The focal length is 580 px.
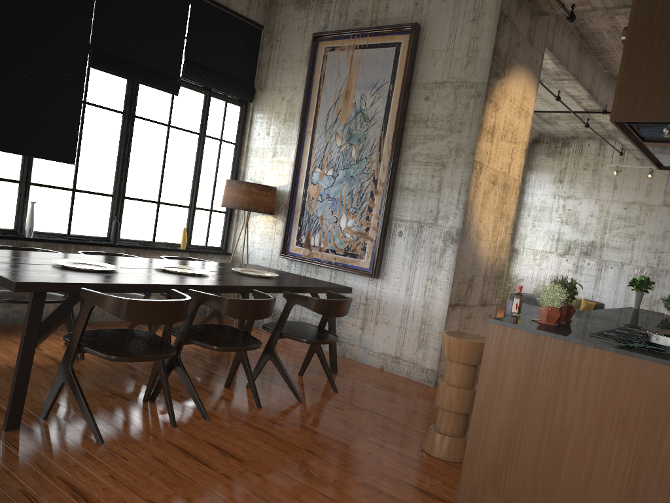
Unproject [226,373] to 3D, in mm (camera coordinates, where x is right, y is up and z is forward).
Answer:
(-1119, -1061, 5956)

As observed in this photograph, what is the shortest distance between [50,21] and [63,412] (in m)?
4.39

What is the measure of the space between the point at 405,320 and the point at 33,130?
15.5ft

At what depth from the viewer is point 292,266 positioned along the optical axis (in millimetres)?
8166

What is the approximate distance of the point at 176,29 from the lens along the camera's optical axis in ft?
24.7

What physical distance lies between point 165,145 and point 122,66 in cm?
116

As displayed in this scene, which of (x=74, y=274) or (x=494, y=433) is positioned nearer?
(x=494, y=433)

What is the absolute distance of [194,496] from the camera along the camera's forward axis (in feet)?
11.1

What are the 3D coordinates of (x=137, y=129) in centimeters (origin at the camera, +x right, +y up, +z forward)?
(-253, 180, 742)

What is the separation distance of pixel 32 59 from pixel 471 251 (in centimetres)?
532

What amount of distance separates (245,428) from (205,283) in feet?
4.29

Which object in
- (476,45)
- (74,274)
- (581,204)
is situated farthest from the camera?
(581,204)

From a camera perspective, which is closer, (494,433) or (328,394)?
(494,433)

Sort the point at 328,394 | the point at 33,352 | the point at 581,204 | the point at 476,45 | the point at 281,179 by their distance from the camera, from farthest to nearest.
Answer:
1. the point at 581,204
2. the point at 281,179
3. the point at 476,45
4. the point at 328,394
5. the point at 33,352

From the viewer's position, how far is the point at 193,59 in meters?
7.79

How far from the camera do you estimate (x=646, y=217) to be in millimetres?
15467

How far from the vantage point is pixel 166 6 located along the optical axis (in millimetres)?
7346

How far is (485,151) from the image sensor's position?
6746 millimetres

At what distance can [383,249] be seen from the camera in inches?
283

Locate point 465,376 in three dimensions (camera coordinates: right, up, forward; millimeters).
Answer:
(1023, -835, 4546)

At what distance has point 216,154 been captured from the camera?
8.47 m

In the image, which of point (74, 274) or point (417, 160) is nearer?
point (74, 274)

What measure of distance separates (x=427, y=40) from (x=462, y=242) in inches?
97.7
